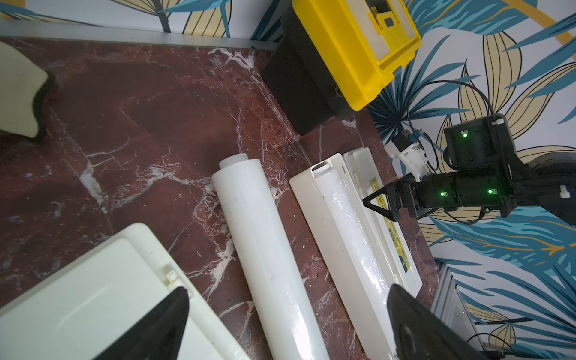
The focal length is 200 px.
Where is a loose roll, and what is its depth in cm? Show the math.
Pixel: (274, 256)
Edge pixels: (243, 270), (292, 253)
Size in pixels = √((292 - 243)² + (270 - 253)²) = 52 px
Actual size ≈ 6.5 cm
Distance from the camera = focal length · actual size / size in pixels = 200 · 6.5 / 52 = 25.0 cm
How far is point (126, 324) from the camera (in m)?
0.138
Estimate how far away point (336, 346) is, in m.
0.339
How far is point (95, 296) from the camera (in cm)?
13.2
